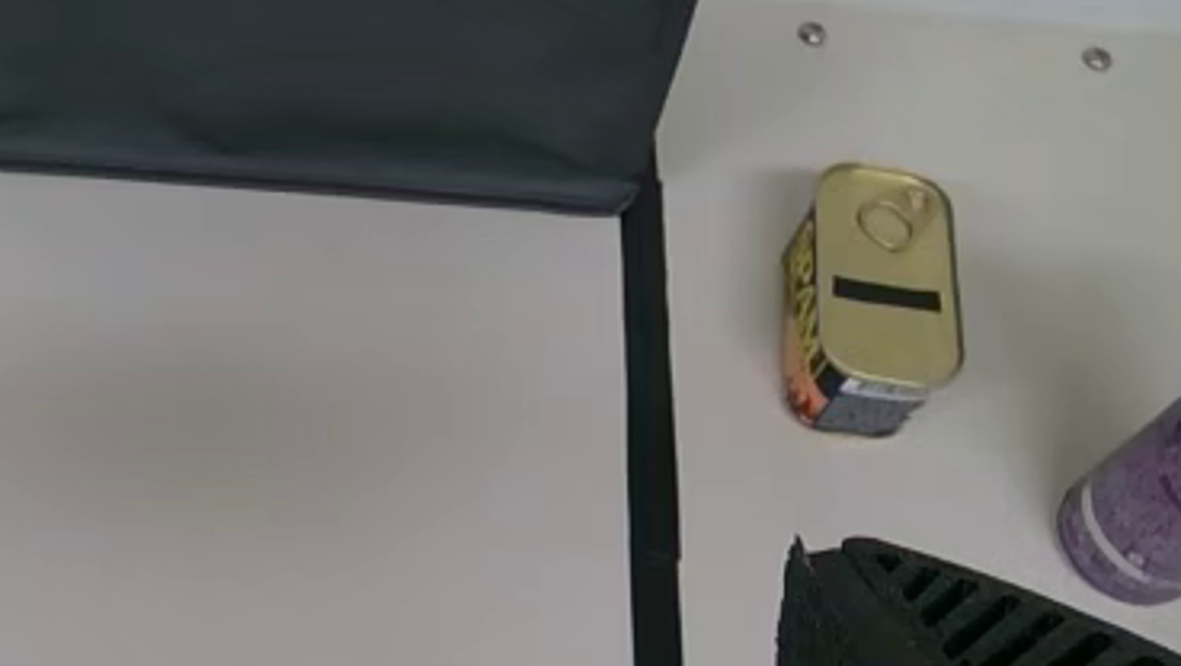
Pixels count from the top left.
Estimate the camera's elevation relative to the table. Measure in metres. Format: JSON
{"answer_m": 0.433}

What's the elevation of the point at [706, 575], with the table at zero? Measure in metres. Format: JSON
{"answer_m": 0.000}

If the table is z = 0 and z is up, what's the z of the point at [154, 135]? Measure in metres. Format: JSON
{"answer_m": 0.023}

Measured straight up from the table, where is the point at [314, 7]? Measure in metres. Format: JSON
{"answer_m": 0.097}

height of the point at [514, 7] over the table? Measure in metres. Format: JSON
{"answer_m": 0.105}

